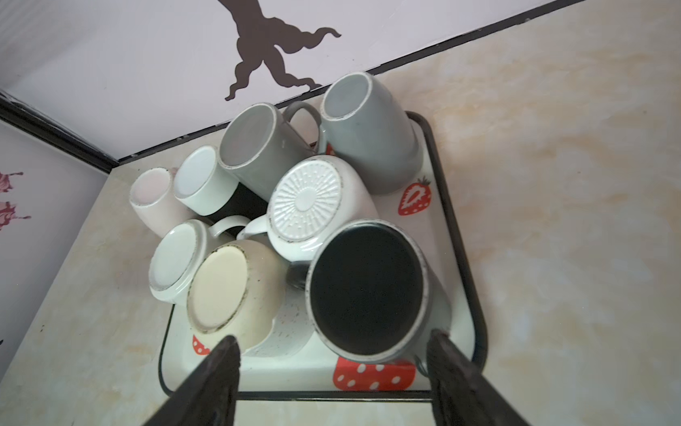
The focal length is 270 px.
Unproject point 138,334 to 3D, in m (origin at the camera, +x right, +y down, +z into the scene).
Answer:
(-0.287, 0.160, 0.389)

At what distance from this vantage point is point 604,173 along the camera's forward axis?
0.735 ft

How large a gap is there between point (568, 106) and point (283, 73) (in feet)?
1.283

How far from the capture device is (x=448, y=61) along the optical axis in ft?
1.110

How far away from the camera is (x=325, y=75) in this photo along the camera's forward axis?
1.457 ft

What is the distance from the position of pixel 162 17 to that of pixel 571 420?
0.616 meters

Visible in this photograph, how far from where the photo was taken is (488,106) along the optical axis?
0.290 m

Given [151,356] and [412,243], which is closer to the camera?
[412,243]

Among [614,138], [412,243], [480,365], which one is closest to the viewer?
[412,243]

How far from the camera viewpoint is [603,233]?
0.691ft

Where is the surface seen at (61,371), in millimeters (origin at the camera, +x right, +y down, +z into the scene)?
(-437, 231, 430)

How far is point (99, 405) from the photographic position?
14.42 inches

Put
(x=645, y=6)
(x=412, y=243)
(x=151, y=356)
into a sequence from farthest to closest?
(x=151, y=356), (x=645, y=6), (x=412, y=243)

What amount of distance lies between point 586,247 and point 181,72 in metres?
0.600

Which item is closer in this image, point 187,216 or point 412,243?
point 412,243

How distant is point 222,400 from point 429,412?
0.188m

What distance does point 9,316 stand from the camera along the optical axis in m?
0.553

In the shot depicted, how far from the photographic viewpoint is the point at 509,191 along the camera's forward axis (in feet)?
0.819

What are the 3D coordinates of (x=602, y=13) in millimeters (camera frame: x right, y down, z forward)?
(270, -192, 275)

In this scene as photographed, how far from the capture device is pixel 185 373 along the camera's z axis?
325 mm

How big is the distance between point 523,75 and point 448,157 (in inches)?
4.54

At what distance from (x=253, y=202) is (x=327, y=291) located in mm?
180

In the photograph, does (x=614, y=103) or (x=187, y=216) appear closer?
(x=614, y=103)
